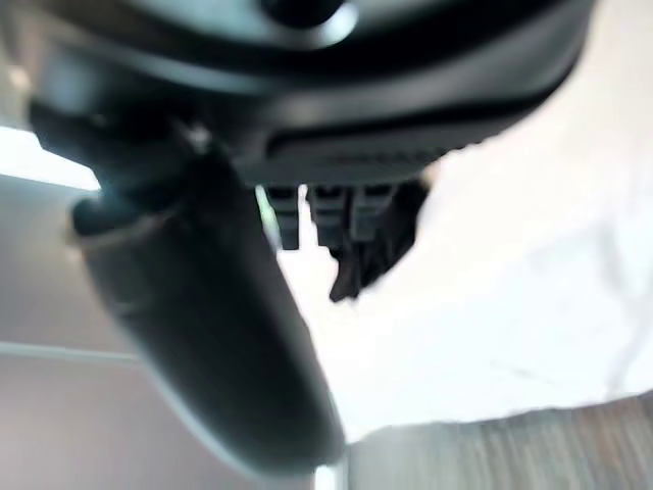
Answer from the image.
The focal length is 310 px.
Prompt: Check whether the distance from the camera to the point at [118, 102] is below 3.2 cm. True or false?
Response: False.

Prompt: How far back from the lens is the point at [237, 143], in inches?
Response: 2.6 in, roughly.

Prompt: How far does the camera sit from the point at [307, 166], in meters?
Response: That's 0.073 m.

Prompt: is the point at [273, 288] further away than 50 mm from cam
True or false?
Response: True.

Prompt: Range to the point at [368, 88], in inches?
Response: It's 2.2 in away.

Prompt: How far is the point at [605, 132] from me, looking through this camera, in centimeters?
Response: 14.8 cm.

